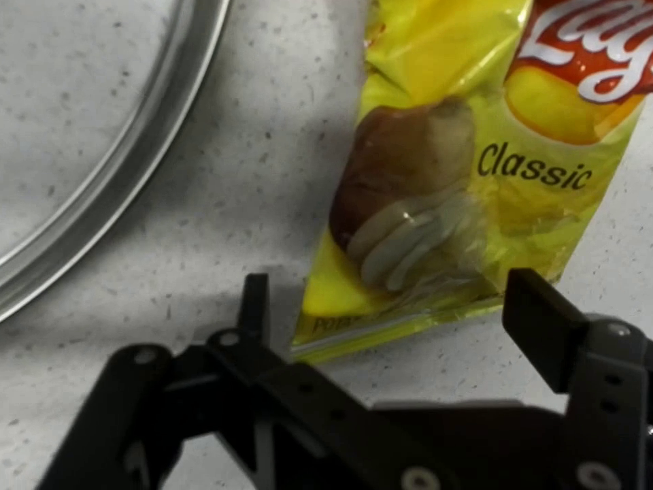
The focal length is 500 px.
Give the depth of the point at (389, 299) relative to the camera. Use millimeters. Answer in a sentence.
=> It's roughly 153 millimeters from the lens.
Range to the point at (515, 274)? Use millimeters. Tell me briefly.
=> About 161 millimeters.
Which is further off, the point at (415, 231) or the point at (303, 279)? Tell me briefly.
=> The point at (303, 279).
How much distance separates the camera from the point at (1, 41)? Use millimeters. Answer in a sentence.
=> I'd say 112 millimeters.
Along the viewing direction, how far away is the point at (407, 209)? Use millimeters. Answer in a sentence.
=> Its depth is about 135 millimeters.
